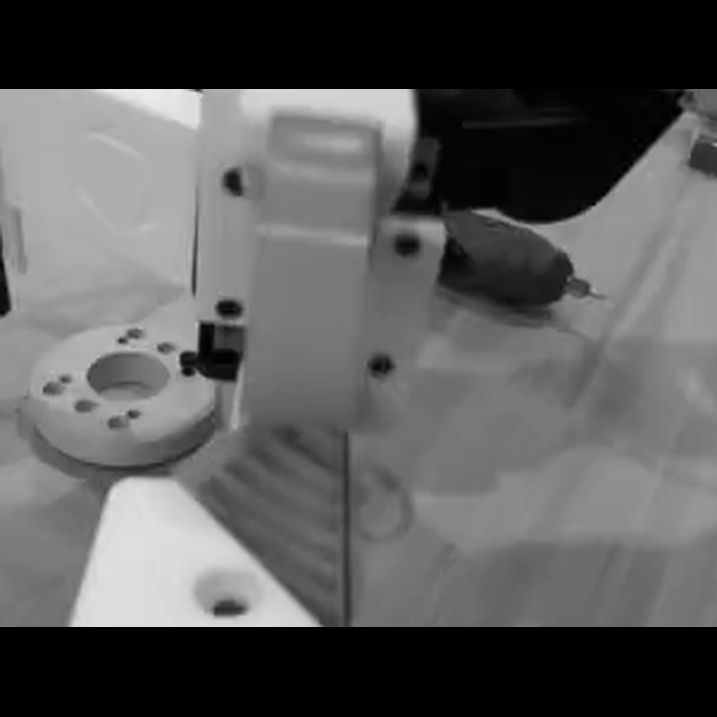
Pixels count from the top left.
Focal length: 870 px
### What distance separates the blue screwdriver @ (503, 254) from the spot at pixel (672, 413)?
13 centimeters

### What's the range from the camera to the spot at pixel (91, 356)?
41 centimeters

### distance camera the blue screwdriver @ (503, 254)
52 centimeters

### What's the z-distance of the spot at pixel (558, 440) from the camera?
45 centimeters

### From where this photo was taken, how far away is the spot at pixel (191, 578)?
13 centimeters

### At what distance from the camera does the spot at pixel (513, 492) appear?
41 centimeters

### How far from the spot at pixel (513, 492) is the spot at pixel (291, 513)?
26 centimeters

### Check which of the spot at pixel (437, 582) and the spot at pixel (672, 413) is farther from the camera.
the spot at pixel (672, 413)

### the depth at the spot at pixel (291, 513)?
16 centimeters

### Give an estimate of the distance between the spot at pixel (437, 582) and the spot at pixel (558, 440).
12 centimeters

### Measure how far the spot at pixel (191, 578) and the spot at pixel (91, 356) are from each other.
30 centimeters

